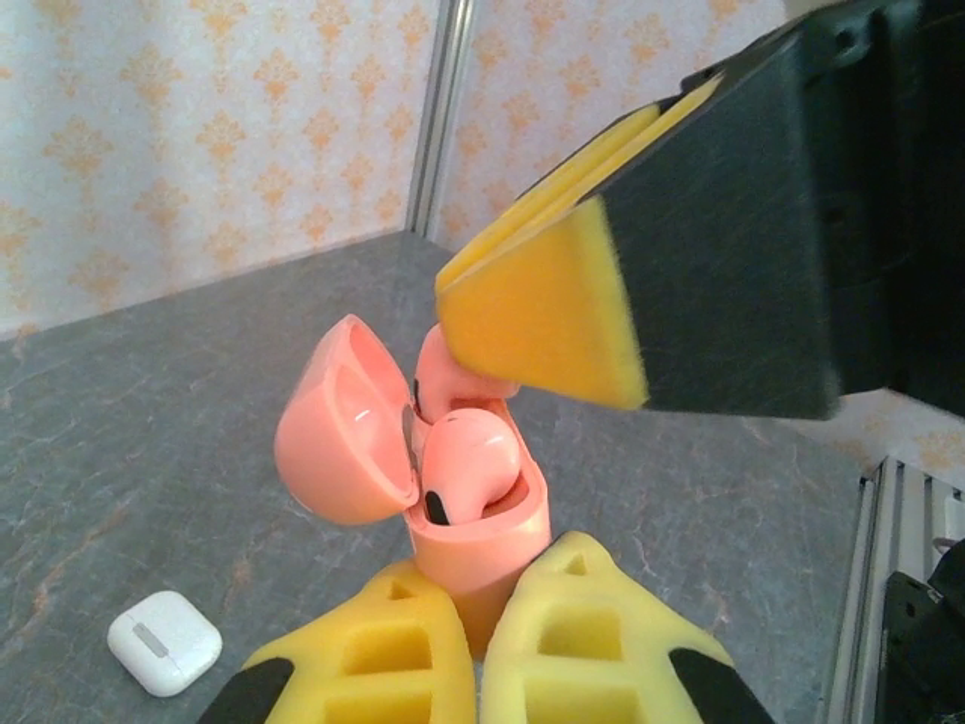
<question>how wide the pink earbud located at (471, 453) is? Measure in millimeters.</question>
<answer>14</answer>
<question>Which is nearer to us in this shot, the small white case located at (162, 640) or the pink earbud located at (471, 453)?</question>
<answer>pink earbud</answer>
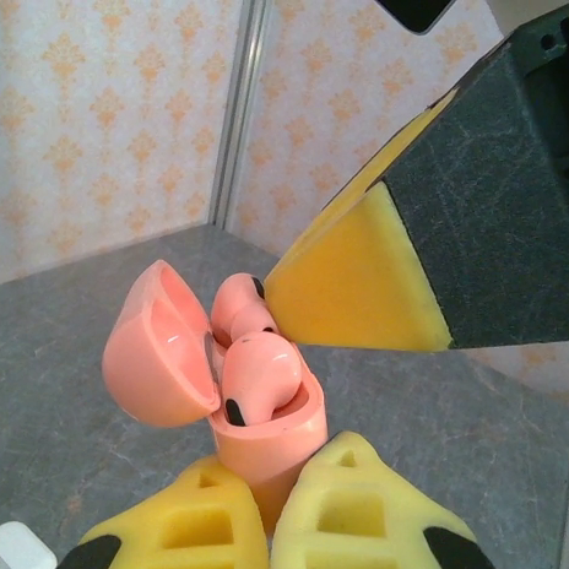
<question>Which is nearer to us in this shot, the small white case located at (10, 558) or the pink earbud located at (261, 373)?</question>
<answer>pink earbud</answer>
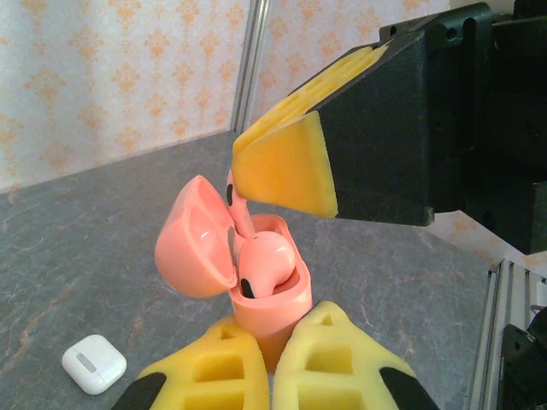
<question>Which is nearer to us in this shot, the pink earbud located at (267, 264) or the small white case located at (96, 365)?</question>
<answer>pink earbud</answer>
